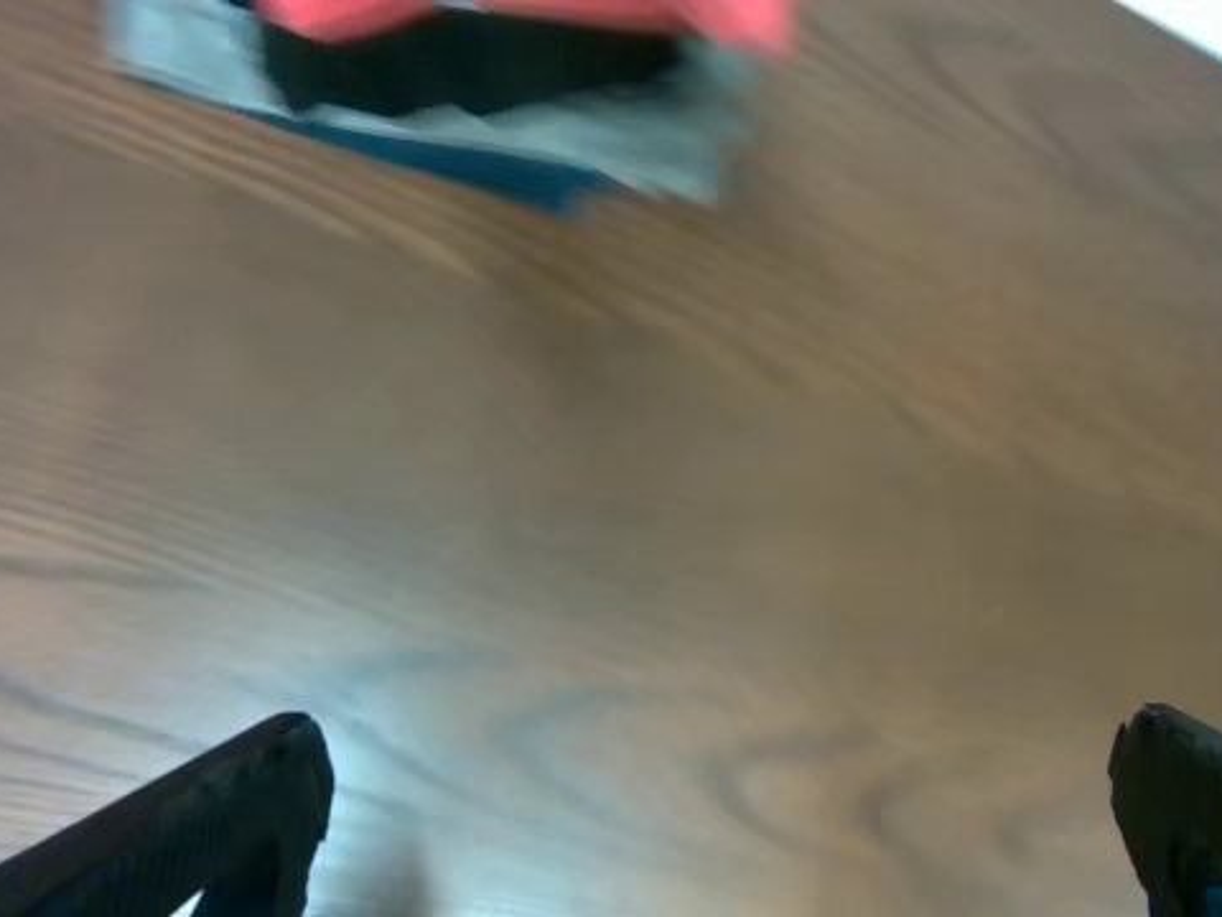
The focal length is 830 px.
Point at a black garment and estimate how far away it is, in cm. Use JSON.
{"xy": [482, 62], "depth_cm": 36.9}
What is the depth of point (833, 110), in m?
0.517
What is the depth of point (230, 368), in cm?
39.4
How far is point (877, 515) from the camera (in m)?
0.496
